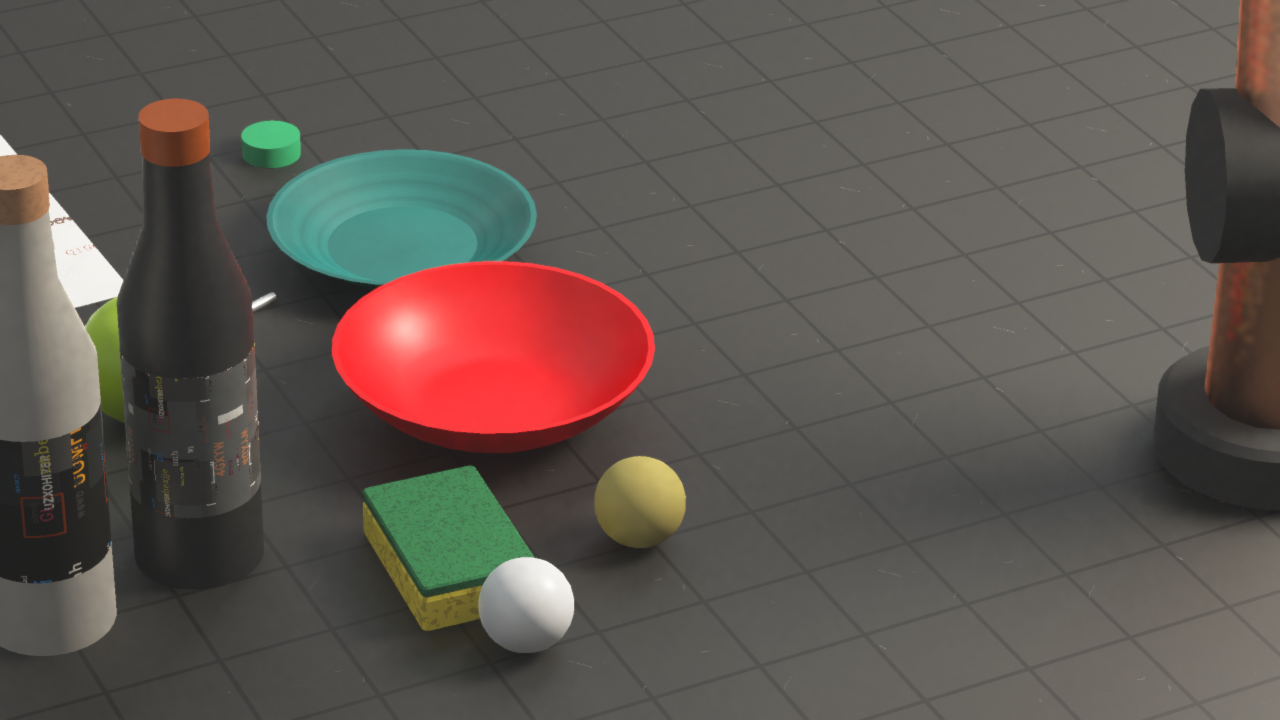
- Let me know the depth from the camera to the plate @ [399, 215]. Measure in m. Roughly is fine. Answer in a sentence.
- Seen from the camera, the plate @ [399, 215] lies at a depth of 2.0 m.
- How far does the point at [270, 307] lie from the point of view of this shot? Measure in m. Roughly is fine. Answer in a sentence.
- The point at [270, 307] appears at a camera distance of 1.9 m.
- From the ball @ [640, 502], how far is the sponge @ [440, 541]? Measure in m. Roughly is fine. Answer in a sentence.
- As the crow flies, the ball @ [640, 502] to the sponge @ [440, 541] is 0.1 m.
